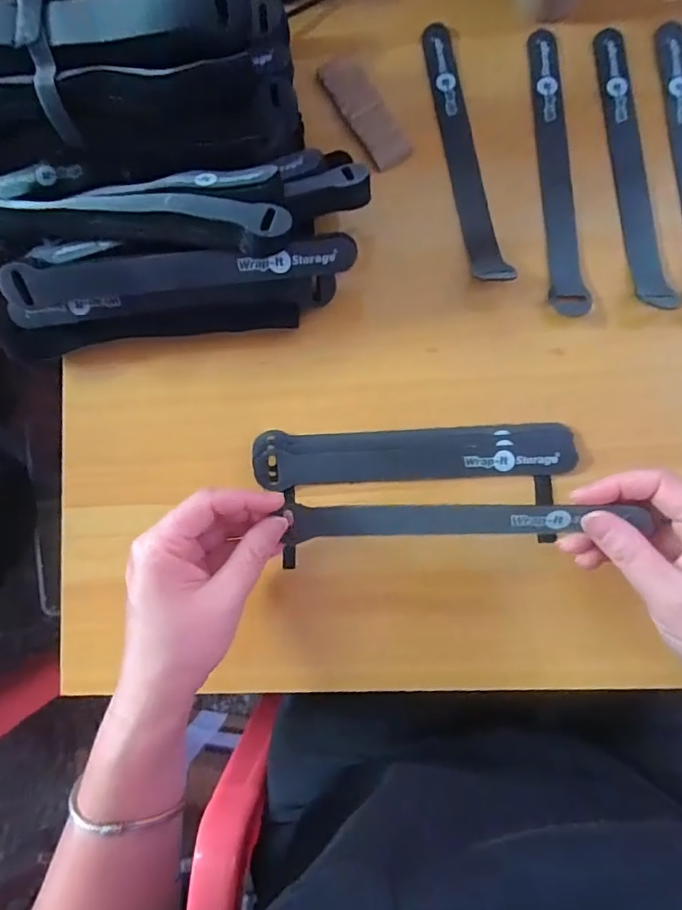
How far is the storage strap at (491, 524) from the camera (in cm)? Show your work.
Edge pixels: (293, 522), (655, 522)
Physical span ~ 20.3 cm
Span in the image = 655 - 293 = 362 px
Focal length ~ 500 px
Distance = focal length * physical span / span in the image = 500 * 20.3 / 362 = 28.0 cm
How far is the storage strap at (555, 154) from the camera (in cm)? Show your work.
Edge pixels: (533, 32), (571, 316)
Physical span ~ 18.8 cm
Span in the image = sqrt((571 - 533)**2 + (316 - 32)**2) = 287 px
Distance = focal length * physical span / span in the image = 500 * 18.8 / 287 = 32.8 cm
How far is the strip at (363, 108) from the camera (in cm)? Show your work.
Edge pixels: (331, 60), (398, 165)
Physical span ~ 8.7 cm
Span in the image = sqrt((398 - 331)**2 + (165 - 60)**2) = 125 px
Distance = focal length * physical span / span in the image = 500 * 8.7 / 125 = 34.8 cm
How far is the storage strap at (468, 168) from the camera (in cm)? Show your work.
Edge pixels: (426, 27), (496, 282)
Physical span ~ 17.4 cm
Span in the image = sqrt((496 - 426)**2 + (282 - 27)**2) = 264 px
Distance = focal length * physical span / span in the image = 500 * 17.4 / 264 = 33.0 cm
